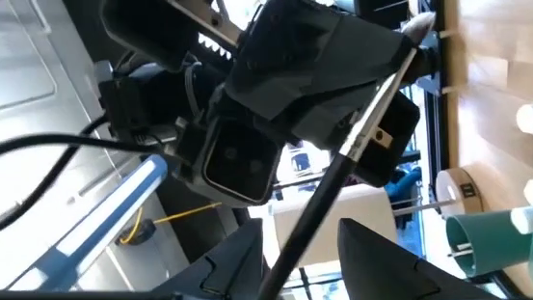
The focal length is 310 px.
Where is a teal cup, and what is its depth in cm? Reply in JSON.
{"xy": [485, 231], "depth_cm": 40.1}
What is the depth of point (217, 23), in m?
0.158
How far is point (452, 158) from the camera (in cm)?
68.6
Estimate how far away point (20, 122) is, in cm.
237.7
